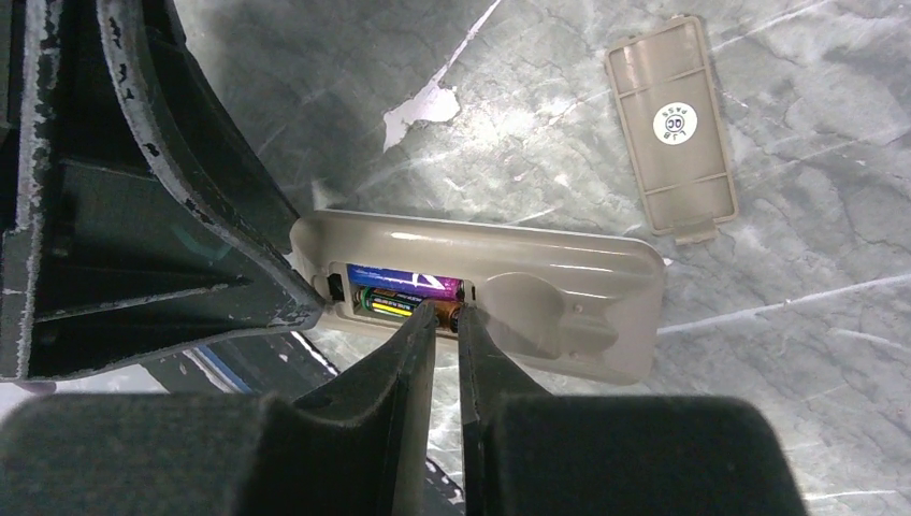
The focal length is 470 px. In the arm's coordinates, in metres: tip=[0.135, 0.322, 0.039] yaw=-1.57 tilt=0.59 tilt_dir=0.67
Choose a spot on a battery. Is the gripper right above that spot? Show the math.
Battery: pixel (437, 287)
Spot straight below the gripper: (477, 277)
Offset right in the image ≈ -0.006 m
Offset up in the image ≈ 0.005 m (measured parallel to the ground, though from here the point appears below the landing spot)
Image right, in the arm's axes = (cos(yaw), sin(yaw)) = (cos(-1.57), sin(-1.57)) = (0.001, -1.000)
Image up, in the arm's axes = (-sin(yaw), cos(yaw)) = (1.000, 0.001)
Move = offset right * image right + offset up * image up = -0.006 * (0.001, -1.000) + 0.005 * (1.000, 0.001) = (0.005, 0.006) m
New position = tip + move = (0.135, 0.322) + (0.005, 0.006) = (0.140, 0.328) m
Distance to move = sqrt(0.005^2 + 0.006^2) = 0.008 m
Lined up (within 0.02 m)? 0.008 < 0.02, so yes
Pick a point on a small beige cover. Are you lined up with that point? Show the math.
Small beige cover: pixel (659, 70)
Spot straight below the gripper: (477, 277)
Offset right in the image ≈ 0.052 m
Offset up in the image ≈ 0.072 m
Image right, in the arm's axes = (cos(yaw), sin(yaw)) = (cos(-1.57), sin(-1.57)) = (0.001, -1.000)
Image up, in the arm's axes = (-sin(yaw), cos(yaw)) = (1.000, 0.001)
Move = offset right * image right + offset up * image up = 0.052 * (0.001, -1.000) + 0.072 * (1.000, 0.001) = (0.072, -0.052) m
New position = tip + move = (0.135, 0.322) + (0.072, -0.052) = (0.207, 0.270) m
Distance to move = sqrt(0.072^2 + (-0.052)^2) = 0.089 m
Lined up (within 0.02 m)? 0.089 >= 0.02, so no
